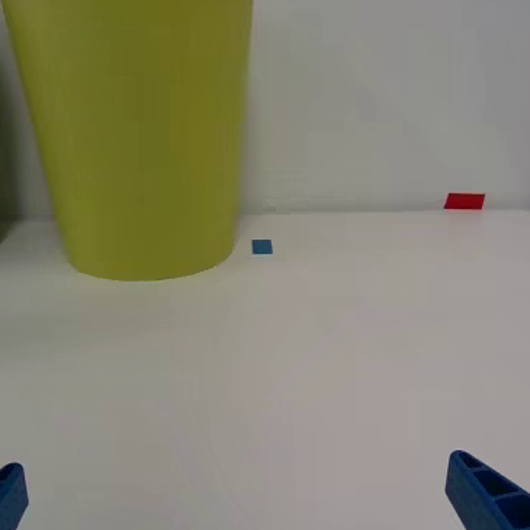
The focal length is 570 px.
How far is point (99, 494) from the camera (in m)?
0.26
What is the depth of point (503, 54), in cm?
57.7
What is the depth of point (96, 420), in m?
0.31
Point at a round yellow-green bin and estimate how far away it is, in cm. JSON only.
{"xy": [137, 106], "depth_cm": 40.5}
